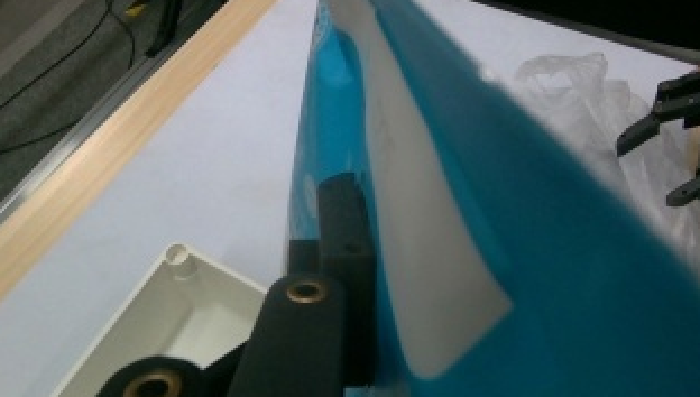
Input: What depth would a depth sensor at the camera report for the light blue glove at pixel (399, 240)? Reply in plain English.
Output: I'd need a view that shows the light blue glove, and this one doesn't.
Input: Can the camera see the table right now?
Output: yep
